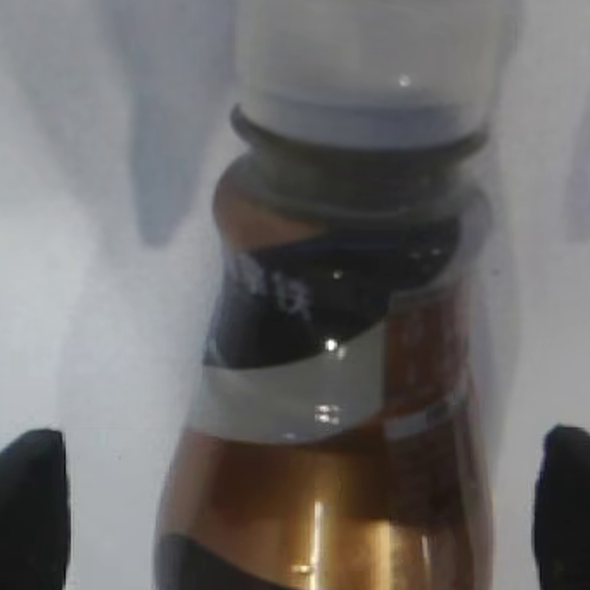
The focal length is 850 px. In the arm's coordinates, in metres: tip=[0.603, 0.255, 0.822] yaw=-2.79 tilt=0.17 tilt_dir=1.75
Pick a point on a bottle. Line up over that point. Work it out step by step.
Bottle: at (324, 554)
Going straight down, the gripper lands at: (303, 489)
Error right in the picture: about 0.003 m
Error up in the picture: about -0.003 m
Picture right, in the arm's axes = (cos(yaw), sin(yaw)) = (cos(-2.79), sin(-2.79)) = (-0.939, -0.344)
Picture up, in the arm's axes = (-sin(yaw), cos(yaw)) = (0.344, -0.939)
Move = error right * picture right + error up * picture up = 0.003 * (-0.939, -0.344) + (-0.003) * (0.344, -0.939) = (-0.004, 0.002) m
New position = tip + move = (0.603, 0.255) + (-0.004, 0.002) = (0.599, 0.257) m
Length of the move = sqrt((-0.004)^2 + 0.002^2) = 0.004 m
Lined up before the move (within 0.02 m)? 0.004 < 0.02, so yes
